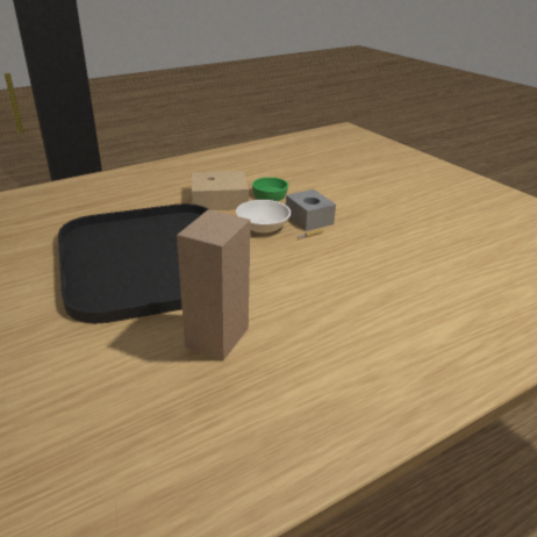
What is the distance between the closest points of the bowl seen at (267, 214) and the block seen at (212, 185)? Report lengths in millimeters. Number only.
29
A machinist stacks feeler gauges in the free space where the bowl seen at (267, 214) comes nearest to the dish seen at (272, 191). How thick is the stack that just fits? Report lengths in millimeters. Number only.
55
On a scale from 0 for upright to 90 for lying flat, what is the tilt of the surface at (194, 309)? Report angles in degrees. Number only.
0
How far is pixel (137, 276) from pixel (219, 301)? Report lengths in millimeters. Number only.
257
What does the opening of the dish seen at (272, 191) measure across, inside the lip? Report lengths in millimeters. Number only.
69
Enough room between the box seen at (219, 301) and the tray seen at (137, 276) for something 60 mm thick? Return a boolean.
false
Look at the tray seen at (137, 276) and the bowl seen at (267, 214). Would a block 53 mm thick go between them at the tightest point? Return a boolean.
false
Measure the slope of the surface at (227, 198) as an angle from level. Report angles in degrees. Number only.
90
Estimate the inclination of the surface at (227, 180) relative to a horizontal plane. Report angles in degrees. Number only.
0
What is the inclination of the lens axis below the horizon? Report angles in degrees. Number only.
32
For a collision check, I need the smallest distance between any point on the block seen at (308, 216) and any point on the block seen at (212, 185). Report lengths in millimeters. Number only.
75
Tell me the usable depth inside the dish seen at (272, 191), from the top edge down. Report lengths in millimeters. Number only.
19
